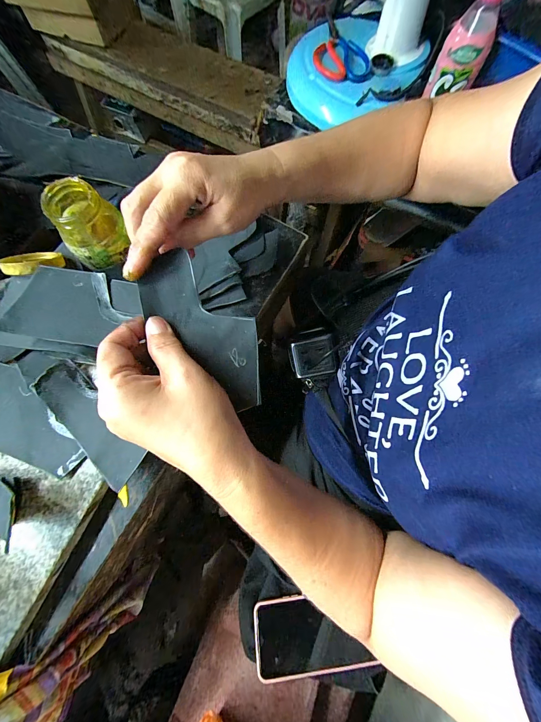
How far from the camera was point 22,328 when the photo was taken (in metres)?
0.259

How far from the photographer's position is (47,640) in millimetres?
243

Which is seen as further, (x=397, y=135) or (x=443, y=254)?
(x=397, y=135)

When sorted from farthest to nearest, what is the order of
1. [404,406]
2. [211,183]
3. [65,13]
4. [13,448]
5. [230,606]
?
[65,13] > [230,606] > [13,448] > [404,406] > [211,183]

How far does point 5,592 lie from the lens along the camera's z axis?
0.770ft

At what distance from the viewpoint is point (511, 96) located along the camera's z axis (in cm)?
22.0

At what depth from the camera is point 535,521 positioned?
12.3 cm

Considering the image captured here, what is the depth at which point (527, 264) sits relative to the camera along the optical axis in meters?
0.163

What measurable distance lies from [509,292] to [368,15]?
74.9 cm

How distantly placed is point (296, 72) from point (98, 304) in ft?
1.924

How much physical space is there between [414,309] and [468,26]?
0.425m

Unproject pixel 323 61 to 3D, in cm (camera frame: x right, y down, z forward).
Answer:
(9.6, -53.8, 48.2)

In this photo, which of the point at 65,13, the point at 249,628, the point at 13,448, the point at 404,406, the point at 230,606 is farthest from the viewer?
the point at 65,13

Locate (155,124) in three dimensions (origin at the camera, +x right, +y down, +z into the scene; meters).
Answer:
(-0.446, -0.913, 1.035)

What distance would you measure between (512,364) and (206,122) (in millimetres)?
1055

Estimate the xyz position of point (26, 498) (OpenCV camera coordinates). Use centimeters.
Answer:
(-23.2, 13.1, 25.4)

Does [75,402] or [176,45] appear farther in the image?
[176,45]

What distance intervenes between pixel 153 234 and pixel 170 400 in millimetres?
115

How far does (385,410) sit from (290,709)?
473 mm

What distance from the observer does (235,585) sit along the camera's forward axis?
0.440 m

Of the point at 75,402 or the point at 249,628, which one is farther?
the point at 249,628

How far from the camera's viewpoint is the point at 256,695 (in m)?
0.375

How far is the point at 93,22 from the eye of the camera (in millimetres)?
796
